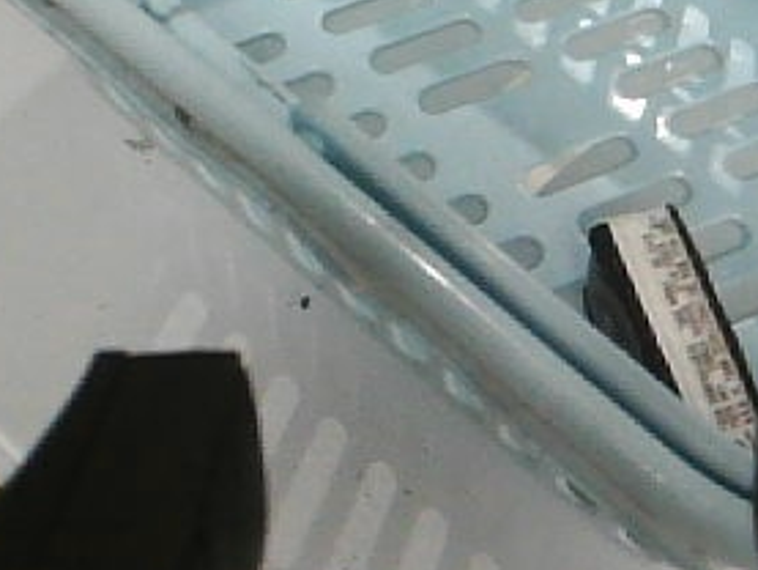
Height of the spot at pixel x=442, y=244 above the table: 18.8 cm.
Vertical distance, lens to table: 38.9 cm.
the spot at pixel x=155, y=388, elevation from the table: 28.2 cm.
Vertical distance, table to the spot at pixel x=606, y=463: 18.6 cm.
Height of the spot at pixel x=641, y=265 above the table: 6.3 cm.
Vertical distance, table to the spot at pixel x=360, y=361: 0.0 cm.
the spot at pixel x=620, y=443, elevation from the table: 18.8 cm.
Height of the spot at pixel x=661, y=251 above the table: 6.4 cm.
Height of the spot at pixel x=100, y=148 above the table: 0.0 cm.
